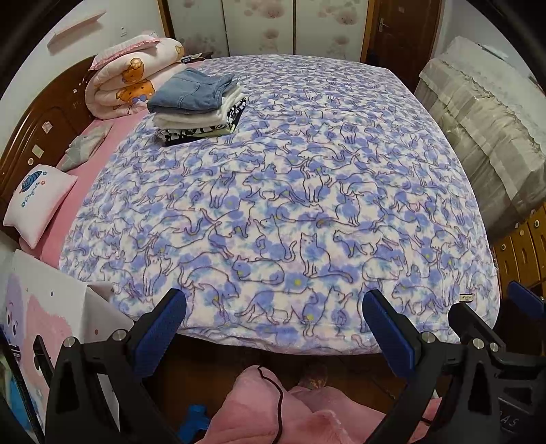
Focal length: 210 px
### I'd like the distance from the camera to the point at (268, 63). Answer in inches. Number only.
42.5

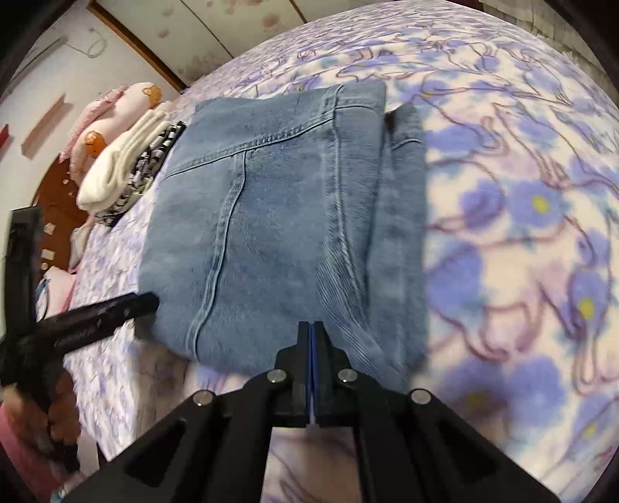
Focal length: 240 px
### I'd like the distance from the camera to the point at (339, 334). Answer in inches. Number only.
4.7

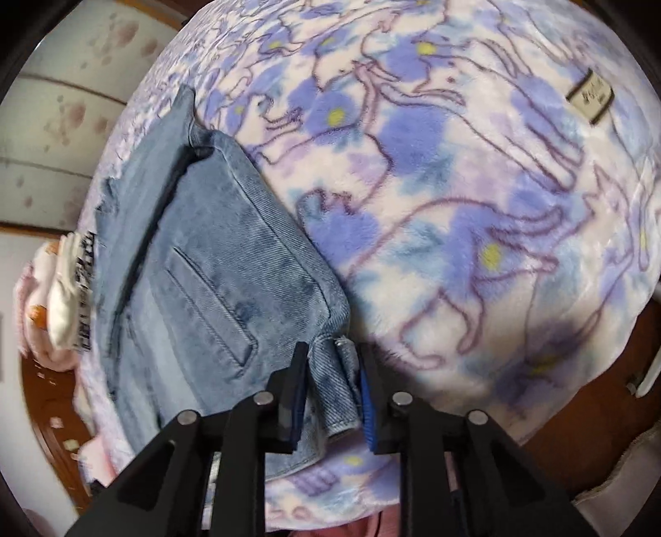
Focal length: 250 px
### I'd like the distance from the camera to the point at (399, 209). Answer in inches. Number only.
4.5

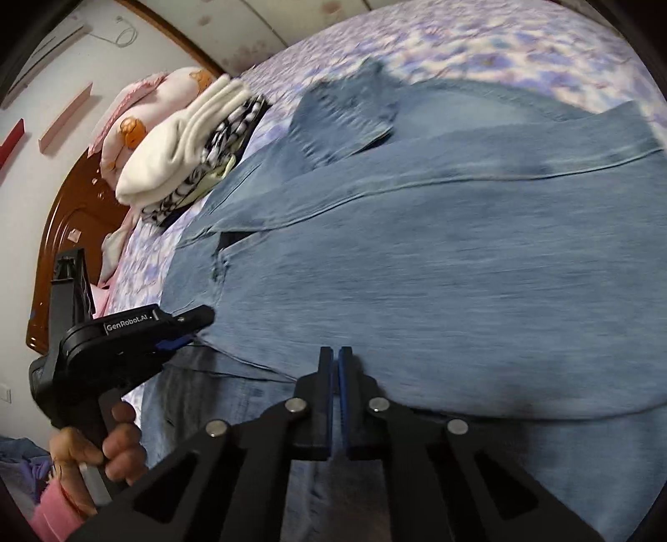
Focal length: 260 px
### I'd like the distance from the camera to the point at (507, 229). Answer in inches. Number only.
4.7

